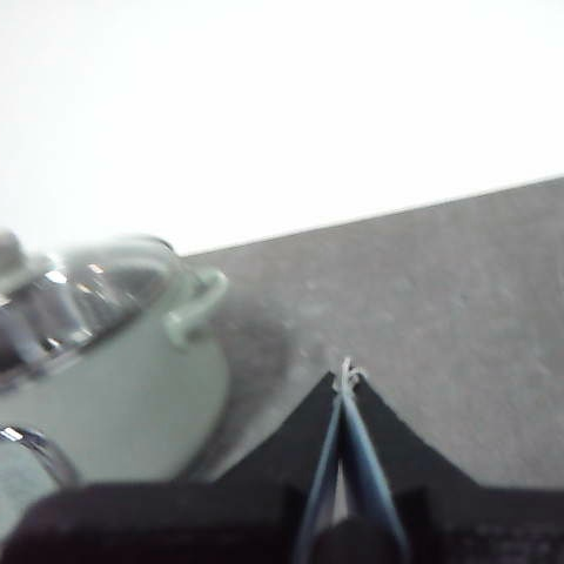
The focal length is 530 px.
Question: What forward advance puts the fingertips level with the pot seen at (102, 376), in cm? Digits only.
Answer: 16.6

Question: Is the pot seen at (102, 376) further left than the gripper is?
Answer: Yep

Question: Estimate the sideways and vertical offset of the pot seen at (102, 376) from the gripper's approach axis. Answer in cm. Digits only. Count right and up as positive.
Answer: (-14.9, -10.0)

